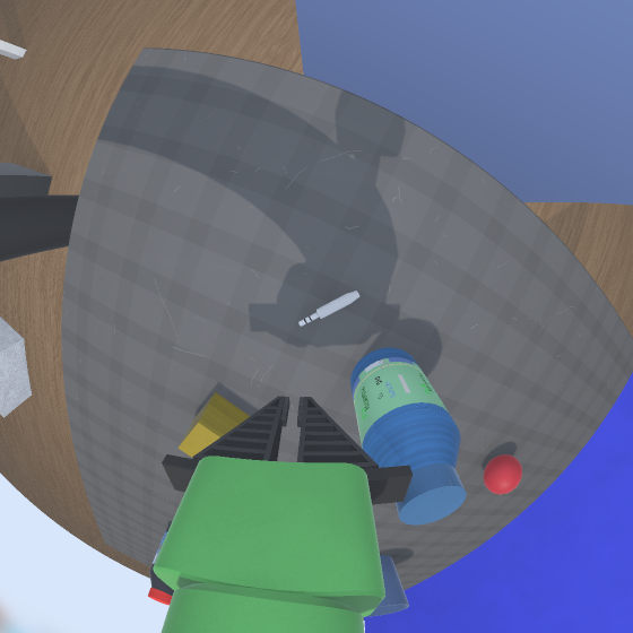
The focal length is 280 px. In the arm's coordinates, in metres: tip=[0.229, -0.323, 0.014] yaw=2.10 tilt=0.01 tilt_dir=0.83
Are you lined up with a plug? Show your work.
Plug: pixel (331, 306)
Where the gripper would land: (300, 360)
Error right in the picture ~ 0.021 m
Error up in the picture ~ 0.040 m
Picture right, in the arm's axes = (cos(yaw), sin(yaw)) = (cos(2.10), sin(2.10)) = (-0.505, 0.863)
Picture up, in the arm's axes = (-sin(yaw), cos(yaw)) = (-0.863, -0.505)
Move = error right * picture right + error up * picture up = 0.021 * (-0.505, 0.863) + 0.040 * (-0.863, -0.505) = (-0.045, -0.002) m
Goal = tip + move = (0.229, -0.323) + (-0.045, -0.002) = (0.184, -0.325) m
Distance to move = sqrt((-0.045)**2 + (-0.002)**2) = 0.045 m
Lined up (within 0.02 m)? 0.045 >= 0.02, so no
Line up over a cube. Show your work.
Cube: pixel (211, 424)
Where the gripper would land: (300, 360)
Error right in the picture ~ -0.059 m
Error up in the picture ~ -0.035 m
Picture right, in the arm's axes = (cos(yaw), sin(yaw)) = (cos(2.10), sin(2.10)) = (-0.505, 0.863)
Picture up, in the arm's axes = (-sin(yaw), cos(yaw)) = (-0.863, -0.505)
Move = error right * picture right + error up * picture up = -0.059 * (-0.505, 0.863) + (-0.035) * (-0.863, -0.505) = (0.060, -0.033) m
Goal = tip + move = (0.229, -0.323) + (0.060, -0.033) = (0.289, -0.356) m
Distance to move = sqrt(0.060**2 + (-0.033)**2) = 0.068 m
Lined up already (within 0.02 m)? 0.068 >= 0.02, so no
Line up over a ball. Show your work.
Ball: pixel (502, 474)
Where the gripper would land: (300, 360)
Error right in the picture ~ 0.190 m
Error up in the picture ~ -0.116 m
Picture right, in the arm's axes = (cos(yaw), sin(yaw)) = (cos(2.10), sin(2.10)) = (-0.505, 0.863)
Picture up, in the arm's axes = (-sin(yaw), cos(yaw)) = (-0.863, -0.505)
Move = error right * picture right + error up * picture up = 0.190 * (-0.505, 0.863) + (-0.116) * (-0.863, -0.505) = (0.004, 0.223) m
Goal = tip + move = (0.229, -0.323) + (0.004, 0.223) = (0.233, -0.100) m
Distance to move = sqrt(0.004**2 + 0.223**2) = 0.223 m
Lined up already (within 0.02 m)? 0.223 >= 0.02, so no
